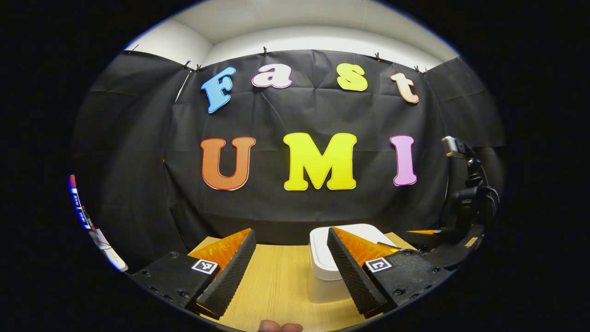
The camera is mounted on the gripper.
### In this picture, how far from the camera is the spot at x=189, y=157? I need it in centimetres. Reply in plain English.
From the viewpoint of this photo, the spot at x=189, y=157 is 57.9 centimetres away.

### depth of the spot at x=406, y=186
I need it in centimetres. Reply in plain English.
The depth of the spot at x=406, y=186 is 58.5 centimetres.

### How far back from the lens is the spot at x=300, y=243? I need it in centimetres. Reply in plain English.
The spot at x=300, y=243 has a depth from the camera of 62.4 centimetres.

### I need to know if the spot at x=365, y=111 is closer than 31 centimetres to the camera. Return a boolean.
False

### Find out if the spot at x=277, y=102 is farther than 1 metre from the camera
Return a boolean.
False

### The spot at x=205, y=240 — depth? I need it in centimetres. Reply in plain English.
Measured from the camera, the spot at x=205, y=240 is 56.5 centimetres away.

